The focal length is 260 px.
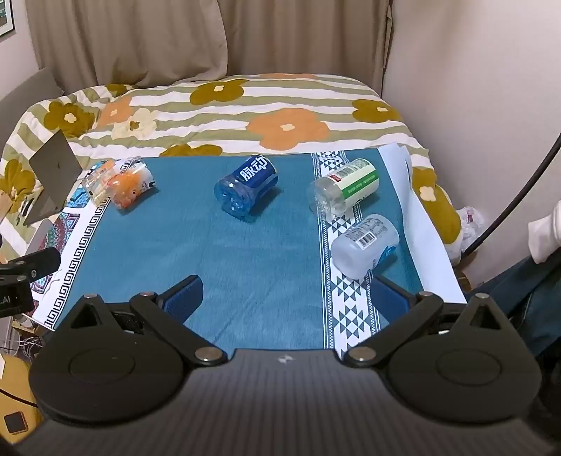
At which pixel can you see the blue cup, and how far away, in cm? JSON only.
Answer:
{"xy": [247, 187], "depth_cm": 36.6}

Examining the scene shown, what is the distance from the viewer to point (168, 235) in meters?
0.379

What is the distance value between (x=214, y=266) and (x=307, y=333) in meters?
0.154

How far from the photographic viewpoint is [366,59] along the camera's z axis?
1290mm

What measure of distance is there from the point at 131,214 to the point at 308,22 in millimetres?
1353

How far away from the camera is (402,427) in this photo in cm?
3.2

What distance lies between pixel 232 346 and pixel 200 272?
113 mm

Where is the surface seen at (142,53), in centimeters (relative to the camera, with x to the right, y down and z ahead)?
(-84.4, -97.9, 116.0)

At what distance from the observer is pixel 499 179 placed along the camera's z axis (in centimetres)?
58.5

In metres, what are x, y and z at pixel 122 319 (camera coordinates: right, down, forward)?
(-0.058, 0.036, 0.076)

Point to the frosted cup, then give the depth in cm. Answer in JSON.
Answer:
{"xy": [365, 245], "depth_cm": 29.6}

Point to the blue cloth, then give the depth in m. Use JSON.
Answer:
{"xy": [228, 252], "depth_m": 0.361}

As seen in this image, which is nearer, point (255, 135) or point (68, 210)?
point (68, 210)

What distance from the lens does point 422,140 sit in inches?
40.03

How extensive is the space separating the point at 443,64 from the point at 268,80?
803 millimetres

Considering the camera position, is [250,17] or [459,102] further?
[250,17]

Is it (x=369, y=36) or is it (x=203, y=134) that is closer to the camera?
(x=203, y=134)

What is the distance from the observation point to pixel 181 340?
0.062 metres

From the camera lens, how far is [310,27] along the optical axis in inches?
45.72

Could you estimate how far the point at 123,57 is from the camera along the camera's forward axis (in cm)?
115.1
